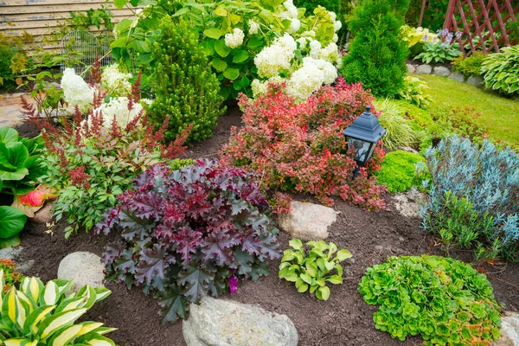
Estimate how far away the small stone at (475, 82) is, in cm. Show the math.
Opposite edges: (466, 81), (483, 81)
Physical size ≈ 35.8 cm
Size in pixels = 483 - 466 = 17 px
Focal length ≈ 350 px
Distance = focal length × physical size / size in pixels = 350 × 35.8 / 17 = 737.1 cm
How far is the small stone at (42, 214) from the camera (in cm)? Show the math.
Opposite edges: (32, 220), (52, 204)
Physical size ≈ 22.0 cm
Size in pixels = √((52 - 32)² + (220 - 204)²) = 26 px
Distance = focal length × physical size / size in pixels = 350 × 22.0 / 26 = 296.2 cm
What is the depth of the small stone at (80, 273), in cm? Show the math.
Opposite edges: (57, 274), (104, 274)
Physical size ≈ 34.0 cm
Size in pixels = 104 - 57 = 47 px
Distance = focal length × physical size / size in pixels = 350 × 34.0 / 47 = 253.2 cm
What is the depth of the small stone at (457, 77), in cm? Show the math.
Opposite edges: (448, 76), (464, 80)
Physical size ≈ 36.5 cm
Size in pixels = √((464 - 448)² + (80 - 76)²) = 16 px
Distance = focal length × physical size / size in pixels = 350 × 36.5 / 16 = 798.4 cm
